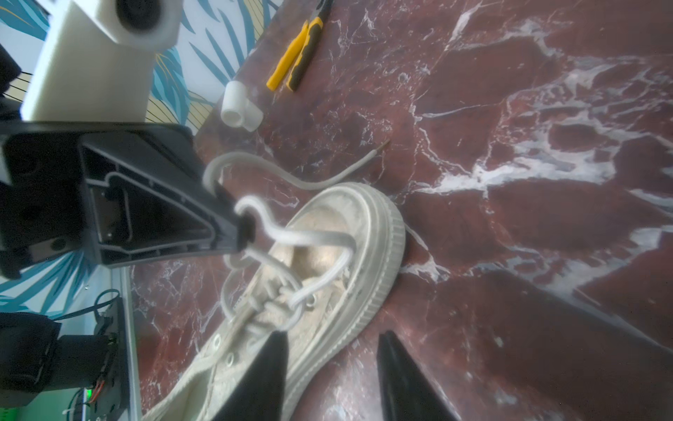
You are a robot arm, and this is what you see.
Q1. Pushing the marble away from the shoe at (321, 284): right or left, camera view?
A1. Right

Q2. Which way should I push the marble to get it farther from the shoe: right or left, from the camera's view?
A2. Right

